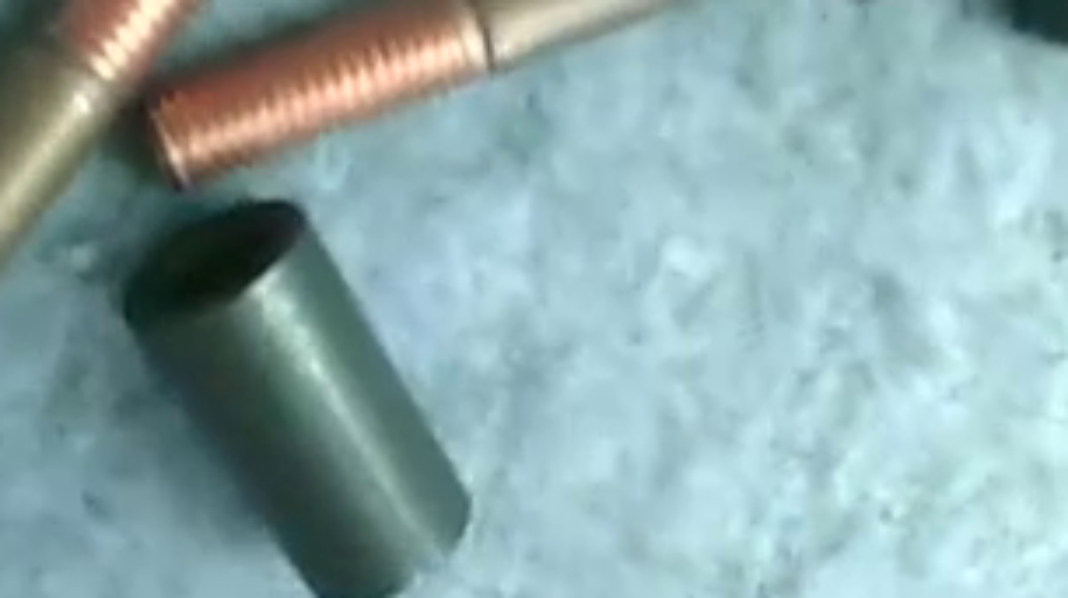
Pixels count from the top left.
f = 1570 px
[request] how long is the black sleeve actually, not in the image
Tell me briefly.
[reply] Best guess, 39 millimetres.
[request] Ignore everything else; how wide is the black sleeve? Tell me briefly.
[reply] My estimate is 17 millimetres.
